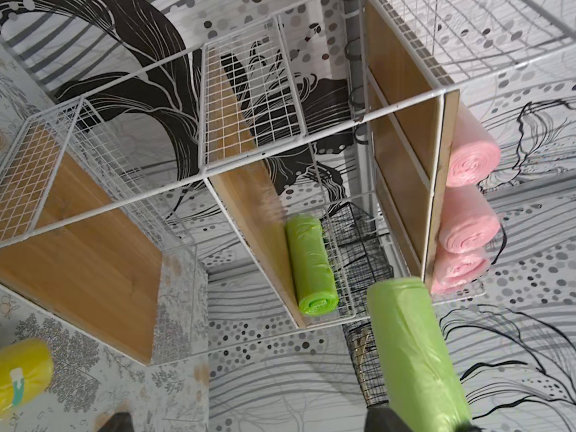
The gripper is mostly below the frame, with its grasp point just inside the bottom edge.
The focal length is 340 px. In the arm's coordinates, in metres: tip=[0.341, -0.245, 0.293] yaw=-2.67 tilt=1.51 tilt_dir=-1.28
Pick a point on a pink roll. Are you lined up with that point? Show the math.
Pink roll: at (469, 219)
Where the gripper would land if lowered straight down: left of the image
Offset right in the image: about 0.138 m
Offset up in the image: about 0.204 m
Image right, in the arm's axes = (cos(yaw), sin(yaw)) = (cos(-2.67), sin(-2.67)) = (-0.891, -0.454)
Image up, in the arm's axes = (-sin(yaw), cos(yaw)) = (0.454, -0.891)
Move = offset right * image right + offset up * image up = 0.138 * (-0.891, -0.454) + 0.204 * (0.454, -0.891) = (-0.030, -0.244) m
Target = tip + move = (0.341, -0.245) + (-0.030, -0.244) = (0.311, -0.489) m
Distance to move = sqrt((-0.030)^2 + (-0.244)^2) = 0.246 m
Lined up (within 0.02 m)? 0.246 >= 0.02, so no
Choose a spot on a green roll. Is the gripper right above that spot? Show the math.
Green roll: at (317, 295)
Where the gripper would land if lowered straight down: left of the image
Offset right in the image: about 0.235 m
Offset up in the image: about 0.245 m
Image right, in the arm's axes = (cos(yaw), sin(yaw)) = (cos(-2.67), sin(-2.67)) = (-0.891, -0.454)
Image up, in the arm's axes = (-sin(yaw), cos(yaw)) = (0.454, -0.891)
Move = offset right * image right + offset up * image up = 0.235 * (-0.891, -0.454) + 0.245 * (0.454, -0.891) = (-0.098, -0.325) m
Target = tip + move = (0.341, -0.245) + (-0.098, -0.325) = (0.243, -0.570) m
Distance to move = sqrt((-0.098)^2 + (-0.325)^2) = 0.339 m
Lined up (within 0.02 m)? 0.339 >= 0.02, so no
